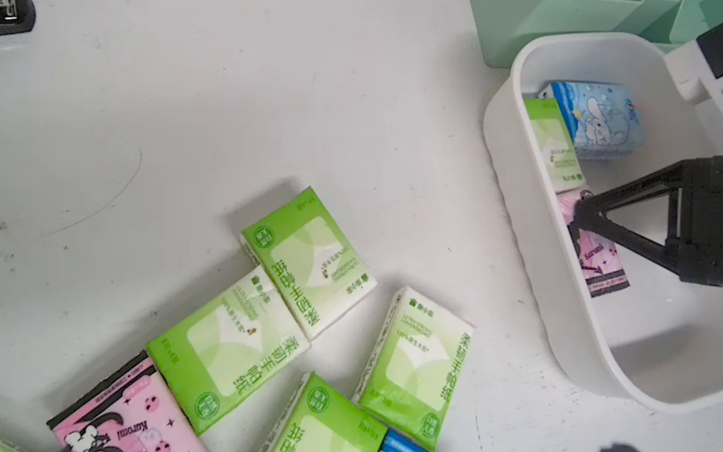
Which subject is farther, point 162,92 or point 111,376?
point 162,92

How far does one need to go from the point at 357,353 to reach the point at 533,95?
237mm

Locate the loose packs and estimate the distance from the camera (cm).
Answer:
(223, 350), 29.1 cm

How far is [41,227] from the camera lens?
0.303m

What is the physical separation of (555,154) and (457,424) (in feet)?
0.622

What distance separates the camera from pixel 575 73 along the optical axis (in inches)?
16.52

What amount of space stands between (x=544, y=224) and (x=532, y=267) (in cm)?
3.9

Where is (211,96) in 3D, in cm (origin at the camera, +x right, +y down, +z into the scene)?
(-10.5, -8.5, 35.6)

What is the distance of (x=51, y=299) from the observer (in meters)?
0.296

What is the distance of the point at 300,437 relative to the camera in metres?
0.292

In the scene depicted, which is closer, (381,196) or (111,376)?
(111,376)

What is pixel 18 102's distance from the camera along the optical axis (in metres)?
0.316

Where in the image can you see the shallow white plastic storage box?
(686, 403)

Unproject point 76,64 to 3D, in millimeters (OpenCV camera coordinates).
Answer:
(-188, -100, 334)

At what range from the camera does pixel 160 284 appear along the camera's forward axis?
1.037 feet

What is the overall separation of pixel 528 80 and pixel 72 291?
1.128 ft

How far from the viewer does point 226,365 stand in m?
0.290

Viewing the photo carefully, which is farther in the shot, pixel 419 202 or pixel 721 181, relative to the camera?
pixel 419 202

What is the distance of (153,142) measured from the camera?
33.6cm
